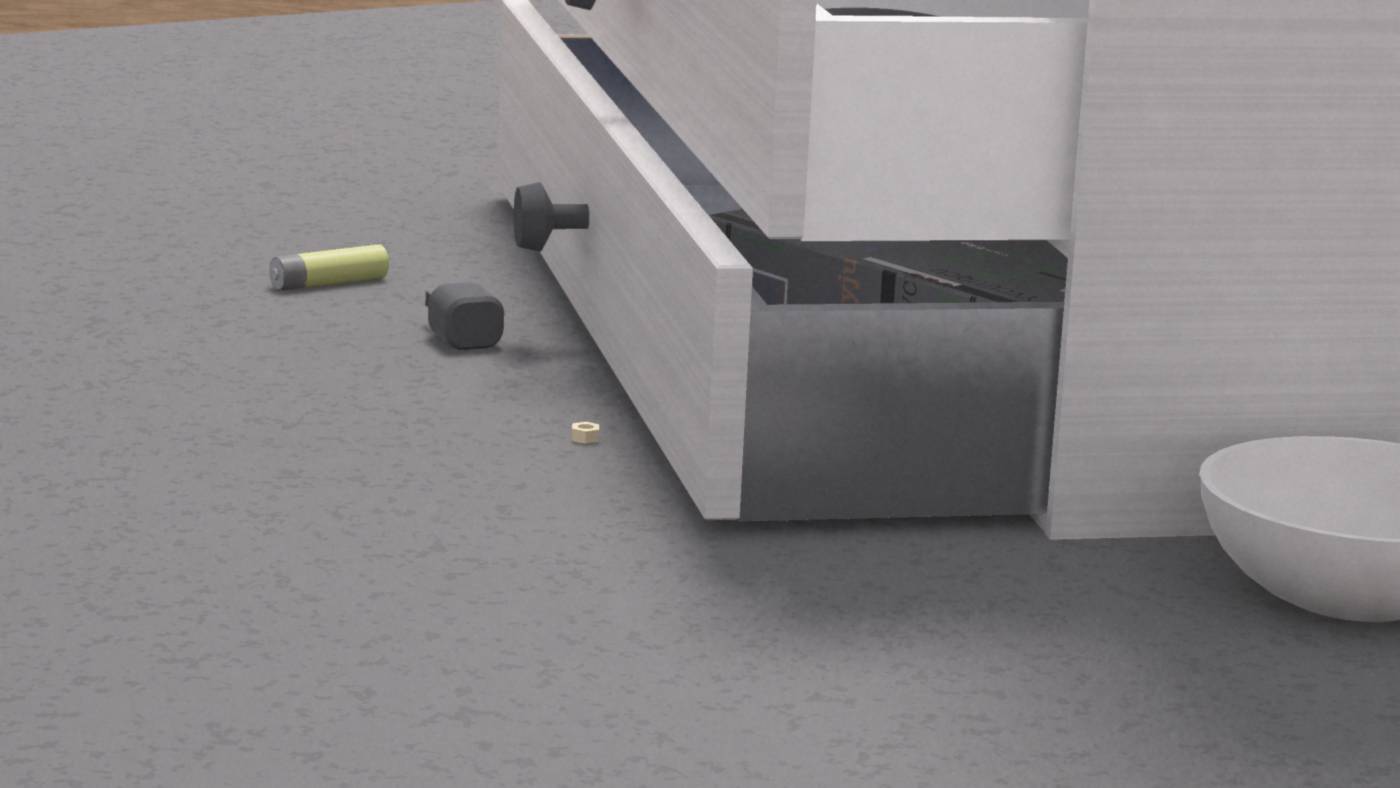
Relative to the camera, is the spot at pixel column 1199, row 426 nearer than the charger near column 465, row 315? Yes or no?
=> yes
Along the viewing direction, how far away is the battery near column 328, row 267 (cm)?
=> 137.6 cm
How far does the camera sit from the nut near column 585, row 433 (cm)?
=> 119.1 cm
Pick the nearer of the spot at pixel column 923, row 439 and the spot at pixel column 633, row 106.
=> the spot at pixel column 923, row 439
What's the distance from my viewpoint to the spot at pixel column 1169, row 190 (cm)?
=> 108.7 cm
